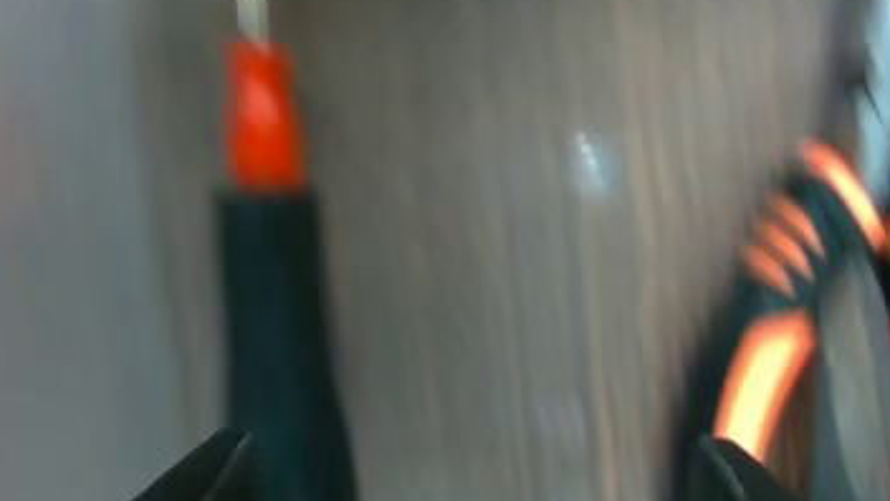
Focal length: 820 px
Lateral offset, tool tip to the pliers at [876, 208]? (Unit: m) 0.070 meters right.
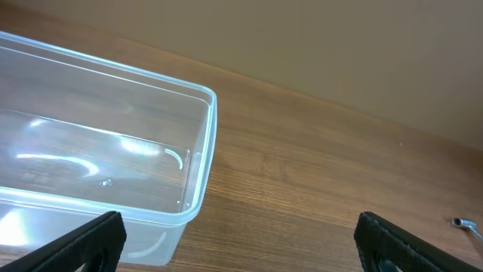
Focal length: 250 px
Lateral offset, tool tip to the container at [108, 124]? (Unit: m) 0.178 meters left.
